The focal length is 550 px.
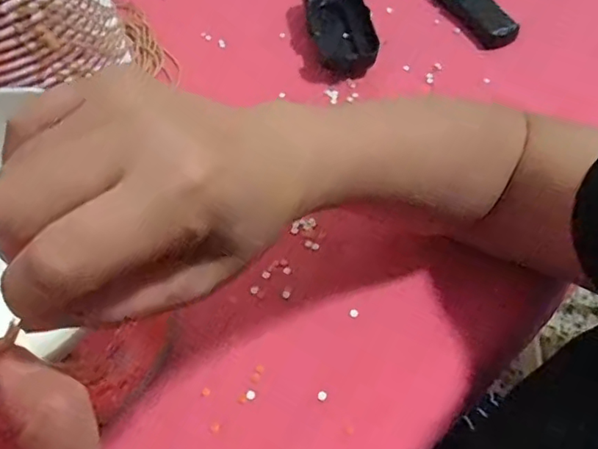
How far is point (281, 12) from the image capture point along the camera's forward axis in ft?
1.712

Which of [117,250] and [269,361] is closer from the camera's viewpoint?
[117,250]

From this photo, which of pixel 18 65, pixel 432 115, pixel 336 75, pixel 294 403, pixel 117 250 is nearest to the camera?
pixel 117 250

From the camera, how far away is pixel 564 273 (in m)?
0.335

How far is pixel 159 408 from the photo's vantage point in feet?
1.082

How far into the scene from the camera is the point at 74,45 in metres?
0.381

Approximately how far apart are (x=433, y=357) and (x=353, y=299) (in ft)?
0.197

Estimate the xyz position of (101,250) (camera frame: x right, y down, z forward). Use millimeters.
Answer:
(-51, 7, 139)

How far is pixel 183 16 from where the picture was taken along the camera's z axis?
1.734 feet

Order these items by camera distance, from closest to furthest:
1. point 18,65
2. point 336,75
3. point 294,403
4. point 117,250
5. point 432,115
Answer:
point 117,250 → point 432,115 → point 294,403 → point 18,65 → point 336,75

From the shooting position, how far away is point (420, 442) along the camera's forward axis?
323 millimetres

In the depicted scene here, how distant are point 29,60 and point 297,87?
0.214 metres

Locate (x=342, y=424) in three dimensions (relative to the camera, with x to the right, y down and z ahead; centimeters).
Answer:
(2.5, 11.6, 32.6)

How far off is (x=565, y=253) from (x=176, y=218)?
10.36 inches

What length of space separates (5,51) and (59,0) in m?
0.050

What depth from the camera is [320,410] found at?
328 mm

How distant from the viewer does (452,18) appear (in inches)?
20.06

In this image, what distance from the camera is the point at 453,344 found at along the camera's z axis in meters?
0.347

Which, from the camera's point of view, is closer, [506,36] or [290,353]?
[290,353]

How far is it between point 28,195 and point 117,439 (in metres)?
0.222

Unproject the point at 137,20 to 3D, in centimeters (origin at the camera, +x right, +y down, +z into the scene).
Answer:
(-15.6, -19.6, 51.8)

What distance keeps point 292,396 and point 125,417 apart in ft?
0.328
